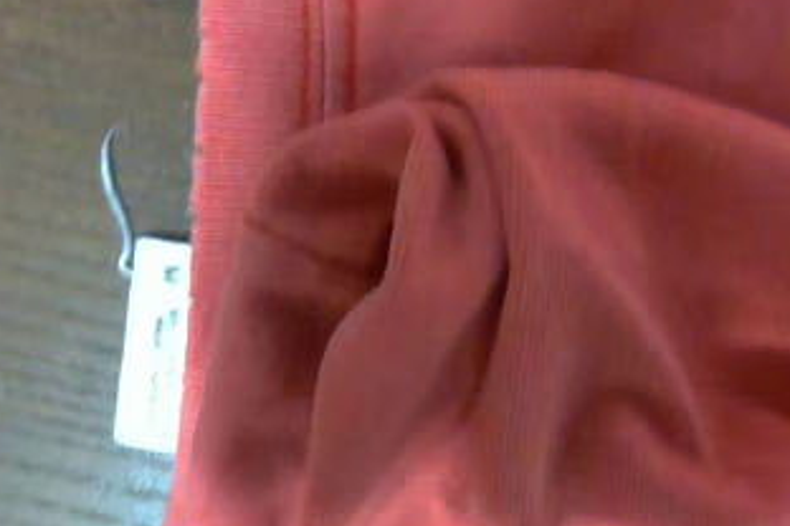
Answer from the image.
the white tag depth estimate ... 121 mm
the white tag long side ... 33 mm
